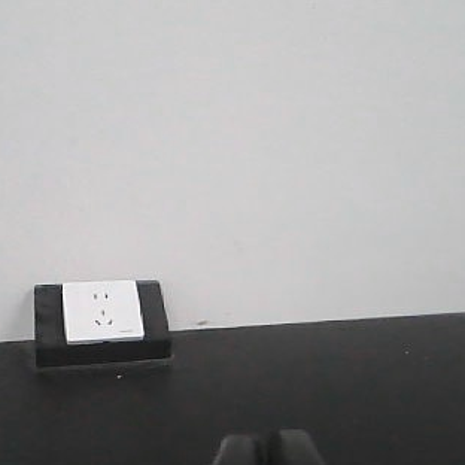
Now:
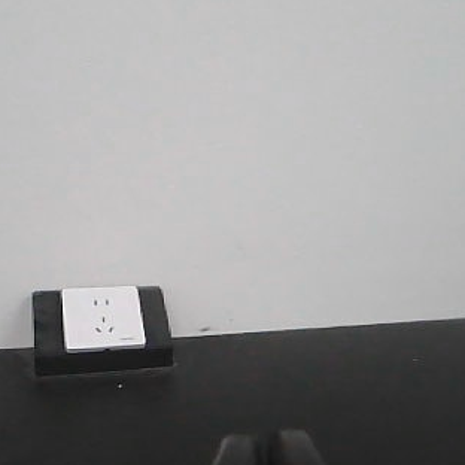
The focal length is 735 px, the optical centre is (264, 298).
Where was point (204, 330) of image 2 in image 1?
[202, 323]
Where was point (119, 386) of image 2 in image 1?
[119, 377]
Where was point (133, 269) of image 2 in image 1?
[132, 263]
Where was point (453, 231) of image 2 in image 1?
[446, 227]
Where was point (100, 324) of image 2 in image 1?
[100, 317]
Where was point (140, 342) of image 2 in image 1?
[139, 334]
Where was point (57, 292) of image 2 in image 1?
[58, 286]
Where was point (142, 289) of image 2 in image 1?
[141, 283]
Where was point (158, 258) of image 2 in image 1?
[157, 253]
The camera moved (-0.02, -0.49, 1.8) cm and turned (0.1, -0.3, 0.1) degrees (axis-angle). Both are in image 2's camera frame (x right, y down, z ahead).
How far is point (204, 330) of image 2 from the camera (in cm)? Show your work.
In image 1: (202, 323)
Lens distortion: small
Without the rotation = (202, 323) rotated by (-0.1, 0.3, -0.1) degrees = (206, 324)
Parallax in y = 324 - 330 = -6 px, too small to triangulate
Estimated depth ≈ 90.7 cm
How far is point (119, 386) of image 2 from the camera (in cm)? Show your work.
In image 1: (119, 377)
Lens distortion: small
Without the rotation = (119, 377) rotated by (-0.1, 0.3, -0.1) degrees = (123, 378)
Parallax in y = 378 - 386 = -8 px, too small to triangulate
Estimated depth ≈ 75.4 cm
